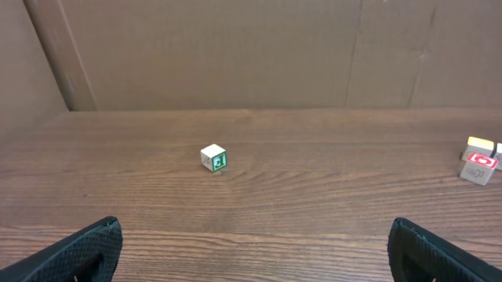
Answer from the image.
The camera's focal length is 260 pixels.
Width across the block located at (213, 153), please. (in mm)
approximately 41 millimeters

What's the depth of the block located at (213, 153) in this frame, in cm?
approximately 39.6 centimeters

